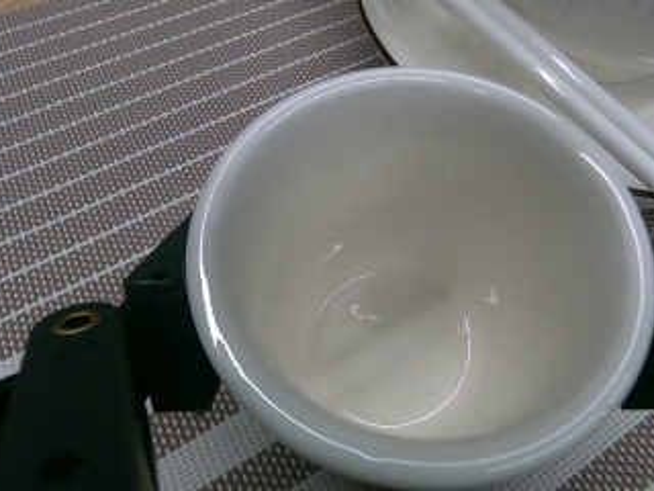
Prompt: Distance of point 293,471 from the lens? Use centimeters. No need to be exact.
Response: 11 cm

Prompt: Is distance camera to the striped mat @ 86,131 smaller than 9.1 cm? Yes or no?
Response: No

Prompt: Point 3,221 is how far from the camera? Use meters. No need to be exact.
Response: 0.15 m

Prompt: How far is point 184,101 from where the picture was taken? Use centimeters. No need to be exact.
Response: 17 cm

